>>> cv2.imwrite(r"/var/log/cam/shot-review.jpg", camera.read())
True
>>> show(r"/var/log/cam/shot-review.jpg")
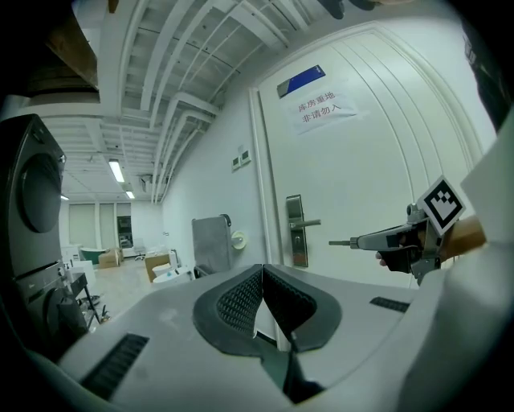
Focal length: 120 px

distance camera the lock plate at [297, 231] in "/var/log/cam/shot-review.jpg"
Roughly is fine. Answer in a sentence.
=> I'd estimate 52 centimetres.
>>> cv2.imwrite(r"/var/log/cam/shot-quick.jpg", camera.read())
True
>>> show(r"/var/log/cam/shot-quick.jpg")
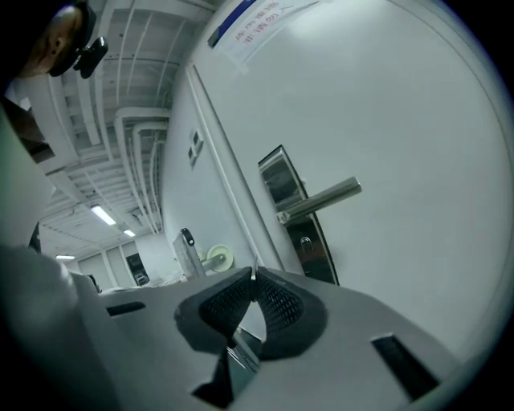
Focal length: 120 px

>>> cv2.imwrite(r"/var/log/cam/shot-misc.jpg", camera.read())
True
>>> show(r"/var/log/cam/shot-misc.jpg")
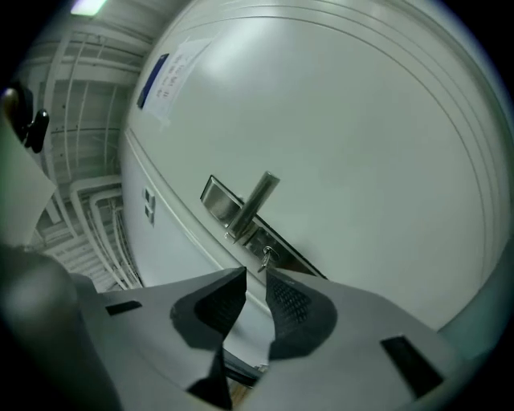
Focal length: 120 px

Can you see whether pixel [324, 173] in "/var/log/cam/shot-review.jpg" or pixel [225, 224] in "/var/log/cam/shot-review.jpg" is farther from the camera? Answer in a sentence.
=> Pixel [225, 224] in "/var/log/cam/shot-review.jpg" is deeper.
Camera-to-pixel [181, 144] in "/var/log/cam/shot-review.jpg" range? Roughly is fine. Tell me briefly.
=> Around 158 centimetres.
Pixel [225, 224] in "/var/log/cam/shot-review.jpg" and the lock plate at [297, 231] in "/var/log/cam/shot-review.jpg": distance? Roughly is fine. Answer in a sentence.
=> I'd say 39 centimetres.
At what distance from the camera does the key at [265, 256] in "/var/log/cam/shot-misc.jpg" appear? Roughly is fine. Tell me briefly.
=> About 24 centimetres.
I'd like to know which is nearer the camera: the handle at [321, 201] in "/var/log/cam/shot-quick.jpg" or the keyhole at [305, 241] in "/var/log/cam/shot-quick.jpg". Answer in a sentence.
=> The handle is in front.
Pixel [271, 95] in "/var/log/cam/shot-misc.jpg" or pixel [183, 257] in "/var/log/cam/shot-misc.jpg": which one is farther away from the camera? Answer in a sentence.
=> Pixel [183, 257] in "/var/log/cam/shot-misc.jpg" is deeper.
